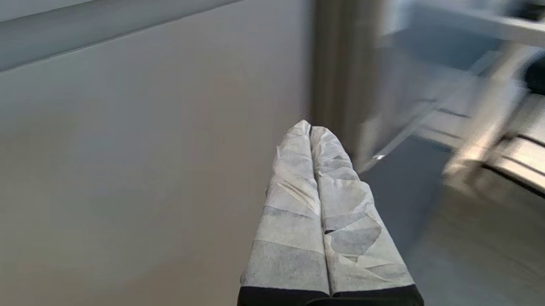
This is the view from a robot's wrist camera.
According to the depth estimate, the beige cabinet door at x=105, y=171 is 13.1 inches from the camera.
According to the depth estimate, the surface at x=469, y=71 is 29.5 inches from the camera.
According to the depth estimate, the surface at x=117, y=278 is 16.0 inches from the camera.
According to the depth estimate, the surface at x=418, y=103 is 24.5 inches from the camera.
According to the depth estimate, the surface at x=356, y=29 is 16.1 inches from the camera.
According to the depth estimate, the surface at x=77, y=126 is 11.7 inches from the camera.
